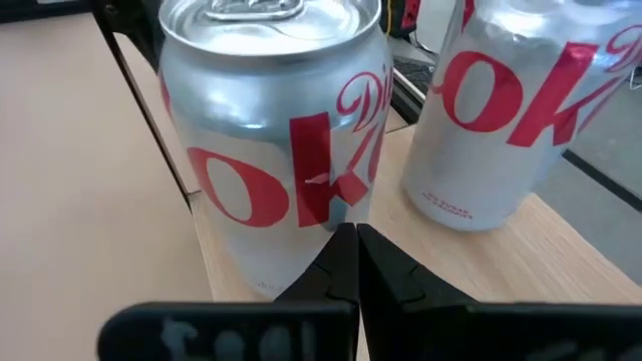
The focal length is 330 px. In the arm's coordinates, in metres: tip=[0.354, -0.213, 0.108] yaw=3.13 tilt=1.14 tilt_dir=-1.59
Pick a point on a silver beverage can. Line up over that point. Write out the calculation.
Silver beverage can: pixel (540, 56)
Spot straight below the gripper: (340, 346)
Error right in the image ≈ 0.055 m
Error up in the image ≈ 0.035 m
Image right, in the arm's axes = (cos(yaw), sin(yaw)) = (cos(3.13), sin(3.13)) = (-1.000, 0.012)
Image up, in the arm's axes = (-sin(yaw), cos(yaw)) = (-0.012, -1.000)
Move = error right × image right + error up × image up = 0.055 × (-1.000, 0.012) + 0.035 × (-0.012, -1.000) = (-0.055, -0.034) m
Target = tip + move = (0.354, -0.213) + (-0.055, -0.034) = (0.299, -0.247) m
Distance to move = √((-0.055)² + (-0.034)²) = 0.065 m
Lined up already (within 0.02 m)? 0.065 ≥ 0.02, so no
